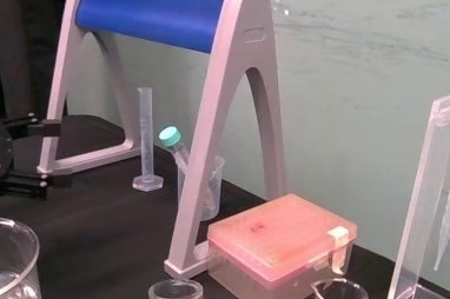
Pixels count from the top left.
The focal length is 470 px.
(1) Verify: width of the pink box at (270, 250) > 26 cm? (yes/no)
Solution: No
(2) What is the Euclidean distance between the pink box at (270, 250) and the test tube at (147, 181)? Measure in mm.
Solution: About 264 mm
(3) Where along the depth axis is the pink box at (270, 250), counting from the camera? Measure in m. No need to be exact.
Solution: About 0.39 m
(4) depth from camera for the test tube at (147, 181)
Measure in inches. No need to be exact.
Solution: About 25 in
